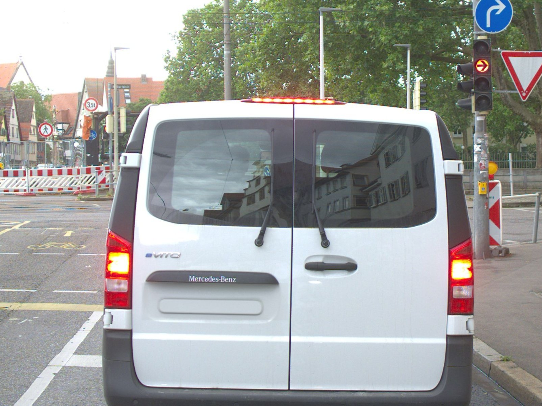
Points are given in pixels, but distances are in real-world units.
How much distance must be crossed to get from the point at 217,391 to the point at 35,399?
8.51 ft

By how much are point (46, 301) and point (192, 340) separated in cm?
740

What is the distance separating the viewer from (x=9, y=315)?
11.5 metres

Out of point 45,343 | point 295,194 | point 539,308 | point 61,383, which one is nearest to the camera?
point 295,194

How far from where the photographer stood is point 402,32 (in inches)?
1641

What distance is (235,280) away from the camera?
5.44 meters

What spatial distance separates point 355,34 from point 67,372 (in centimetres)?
3690

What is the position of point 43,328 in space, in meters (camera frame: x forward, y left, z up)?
(10.80, 2.11, -1.16)

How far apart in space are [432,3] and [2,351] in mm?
35476

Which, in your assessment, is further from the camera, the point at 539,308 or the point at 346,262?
the point at 539,308

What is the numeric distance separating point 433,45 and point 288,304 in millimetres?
45500

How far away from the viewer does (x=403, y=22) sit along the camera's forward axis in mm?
42013

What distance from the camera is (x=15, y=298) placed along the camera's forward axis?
12803 mm

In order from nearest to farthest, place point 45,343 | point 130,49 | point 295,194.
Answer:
point 295,194
point 45,343
point 130,49

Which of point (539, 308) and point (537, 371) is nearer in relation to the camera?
point (537, 371)

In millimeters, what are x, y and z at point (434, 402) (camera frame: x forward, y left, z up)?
(5440, -767, -931)

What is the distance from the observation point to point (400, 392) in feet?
17.9

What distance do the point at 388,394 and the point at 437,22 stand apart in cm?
3771

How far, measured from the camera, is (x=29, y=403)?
7615 mm

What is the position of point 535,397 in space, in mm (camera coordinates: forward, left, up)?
(7594, -1730, -1264)

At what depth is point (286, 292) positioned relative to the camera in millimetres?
5448

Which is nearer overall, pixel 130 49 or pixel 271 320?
pixel 271 320

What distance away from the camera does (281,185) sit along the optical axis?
550 cm
